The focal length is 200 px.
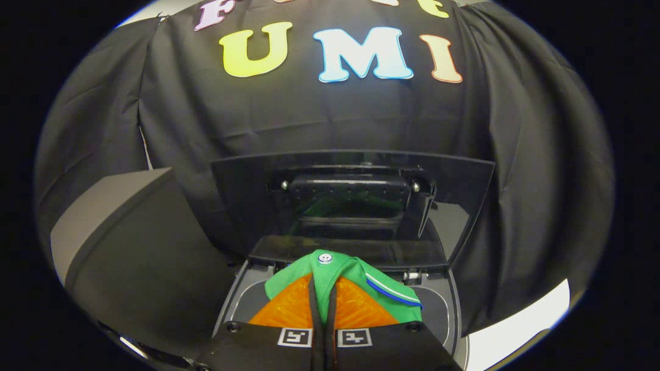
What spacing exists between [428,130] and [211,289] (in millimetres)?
903

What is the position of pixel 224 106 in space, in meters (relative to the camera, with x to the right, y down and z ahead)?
(-0.447, -0.397, 0.707)

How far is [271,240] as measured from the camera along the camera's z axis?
309 mm

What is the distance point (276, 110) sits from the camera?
72.7 centimetres

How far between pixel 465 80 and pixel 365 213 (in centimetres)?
88.1

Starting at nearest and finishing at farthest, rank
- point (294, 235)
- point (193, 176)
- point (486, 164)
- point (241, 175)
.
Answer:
1. point (486, 164)
2. point (241, 175)
3. point (294, 235)
4. point (193, 176)

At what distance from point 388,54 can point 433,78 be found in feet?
0.697

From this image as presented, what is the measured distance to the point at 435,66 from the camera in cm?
59.7

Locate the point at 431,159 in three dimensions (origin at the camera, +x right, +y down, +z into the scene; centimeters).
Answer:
(11.1, -3.3, 19.8)

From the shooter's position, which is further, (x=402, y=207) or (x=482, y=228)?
(x=482, y=228)

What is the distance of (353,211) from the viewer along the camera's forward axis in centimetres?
25.3

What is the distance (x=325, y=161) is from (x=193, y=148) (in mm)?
852

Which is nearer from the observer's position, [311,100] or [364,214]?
[364,214]

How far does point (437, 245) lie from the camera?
0.263 metres

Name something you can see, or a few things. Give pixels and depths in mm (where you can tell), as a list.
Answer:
- green garment (353, 276)
- washing machine (450, 316): 198 mm

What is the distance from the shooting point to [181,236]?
0.250m

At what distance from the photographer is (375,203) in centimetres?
24.1

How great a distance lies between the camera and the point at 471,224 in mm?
236
